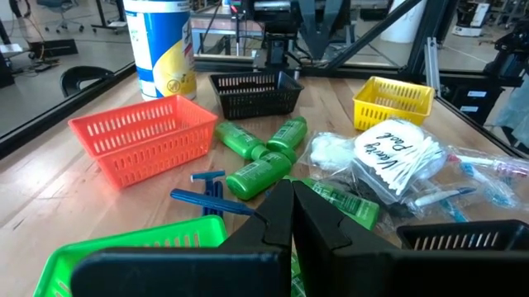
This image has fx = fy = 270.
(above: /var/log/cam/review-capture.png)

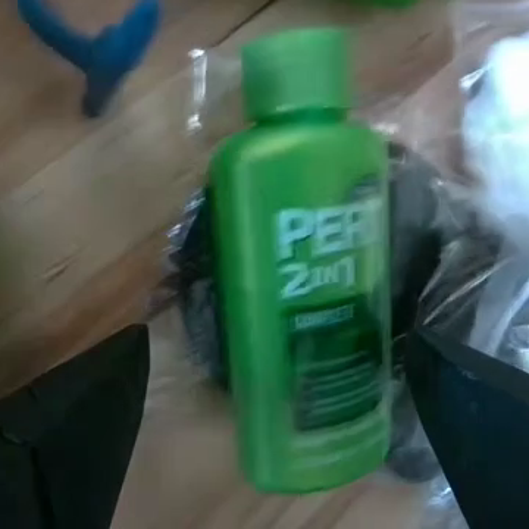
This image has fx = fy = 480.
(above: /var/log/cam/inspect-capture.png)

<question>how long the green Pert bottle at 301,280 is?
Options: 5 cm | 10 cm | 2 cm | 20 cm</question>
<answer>10 cm</answer>
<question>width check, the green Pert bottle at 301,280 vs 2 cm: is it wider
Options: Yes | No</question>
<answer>Yes</answer>
